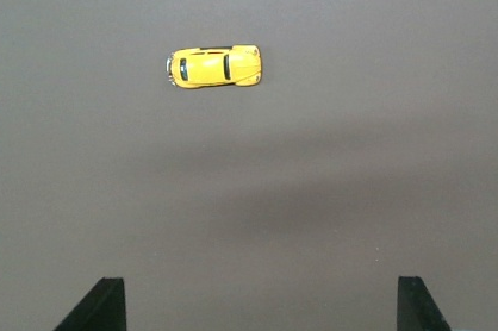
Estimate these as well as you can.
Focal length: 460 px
lateral correction for the yellow beetle car - left
